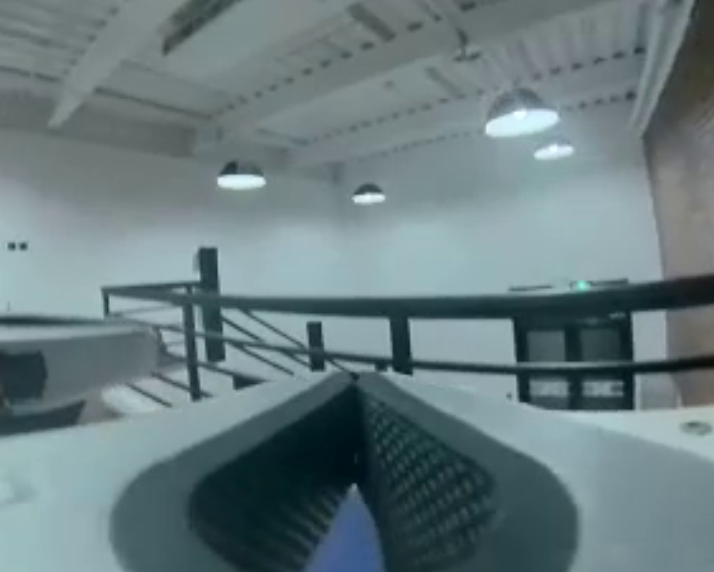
<question>which is nearer, point (697, 148) or point (601, 391)</question>
<answer>It looks like point (697, 148) is nearer.</answer>
<question>How far apart, point to point, are point (601, 391) and point (353, 229)?</question>
<answer>Estimated: 17.2ft.</answer>
<question>Which one's nearer, point (527, 229) or point (353, 229)?</question>
<answer>Point (527, 229) is closer to the camera.</answer>
<question>What is the distance between the camera and point (297, 173)?</question>
<answer>About 20.6ft from the camera.</answer>
